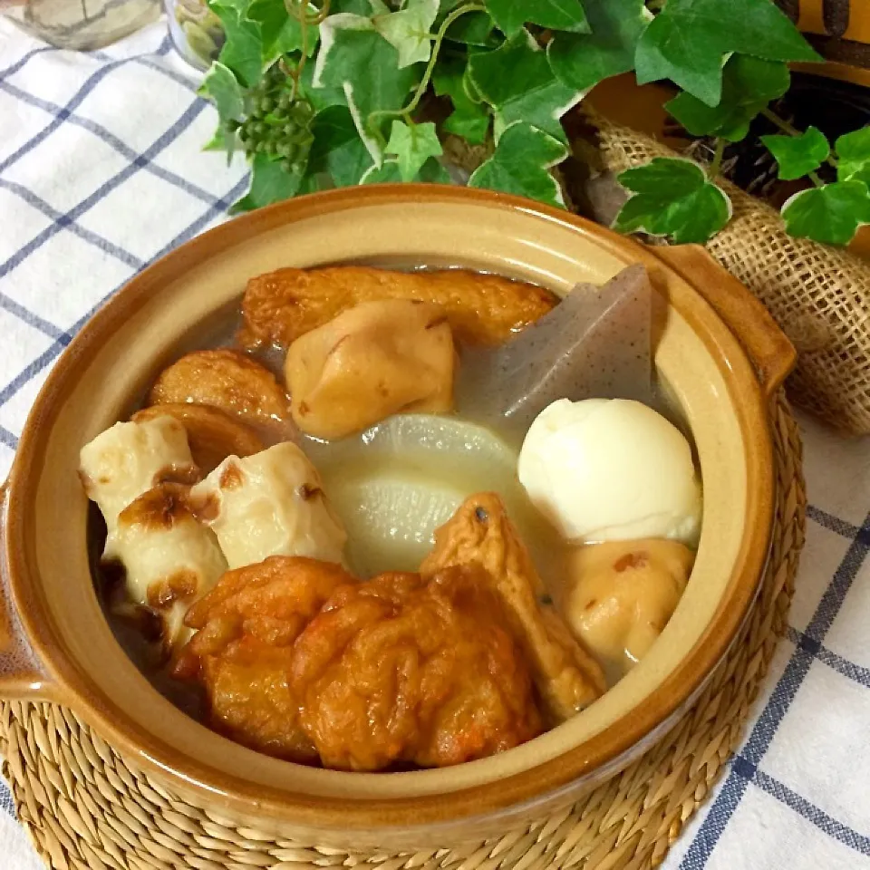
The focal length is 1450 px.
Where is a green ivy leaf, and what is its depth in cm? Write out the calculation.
Position in the image: (362, 72)
Endpoints: (336, 15), (381, 159)
Span in the image = √((381 − 336)² + (159 − 15)²) = 151 px
Real span ≈ 5.1 cm
Depth = focal length × real span ÷ span in the image = 1450 × 5.1 ÷ 151 = 49.0 cm
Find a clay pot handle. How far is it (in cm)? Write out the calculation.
Position in the image: (736, 312)
Endpoints: (678, 245), (787, 375)
Span in the image = √((787 − 678)² + (375 − 245)²) = 170 px
Real span ≈ 5.0 cm
Depth = focal length × real span ÷ span in the image = 1450 × 5.0 ÷ 170 = 42.6 cm
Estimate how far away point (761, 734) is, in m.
0.420
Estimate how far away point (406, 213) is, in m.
0.459
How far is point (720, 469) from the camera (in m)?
0.406
